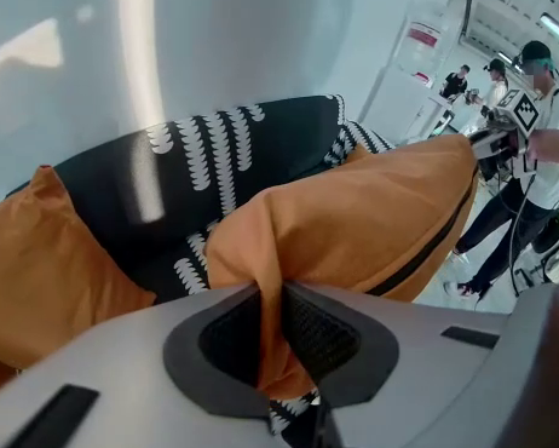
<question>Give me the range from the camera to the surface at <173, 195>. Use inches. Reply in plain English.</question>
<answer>The surface at <173, 195> sits about 15.5 inches away.</answer>
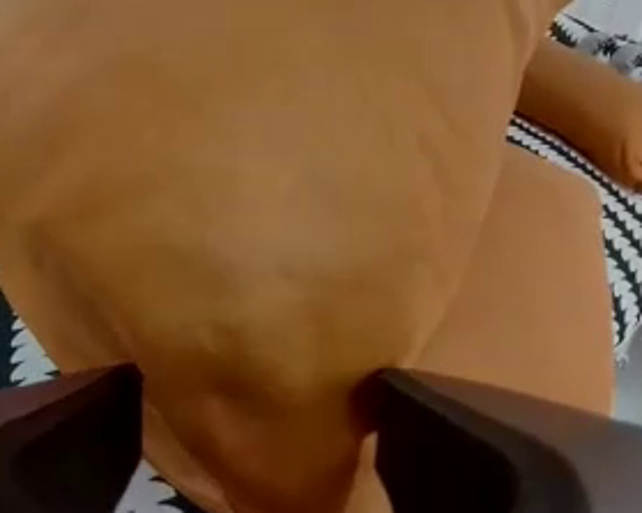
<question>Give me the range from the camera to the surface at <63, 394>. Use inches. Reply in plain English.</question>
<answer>The surface at <63, 394> sits about 2.2 inches away.</answer>
